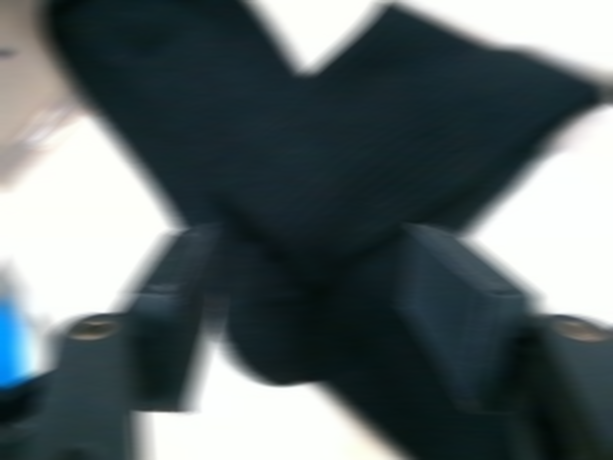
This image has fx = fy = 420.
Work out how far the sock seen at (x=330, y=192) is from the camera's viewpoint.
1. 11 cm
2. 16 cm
2.
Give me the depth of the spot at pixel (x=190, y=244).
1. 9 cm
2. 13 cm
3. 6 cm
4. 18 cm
1.
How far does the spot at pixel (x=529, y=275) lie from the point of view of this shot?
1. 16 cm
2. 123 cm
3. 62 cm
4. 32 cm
1.
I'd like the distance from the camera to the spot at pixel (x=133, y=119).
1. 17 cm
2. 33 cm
1.
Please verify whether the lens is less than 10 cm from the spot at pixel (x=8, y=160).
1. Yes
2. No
2.
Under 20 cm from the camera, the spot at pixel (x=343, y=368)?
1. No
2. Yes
2.
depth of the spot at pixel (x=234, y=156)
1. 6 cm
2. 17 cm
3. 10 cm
2.
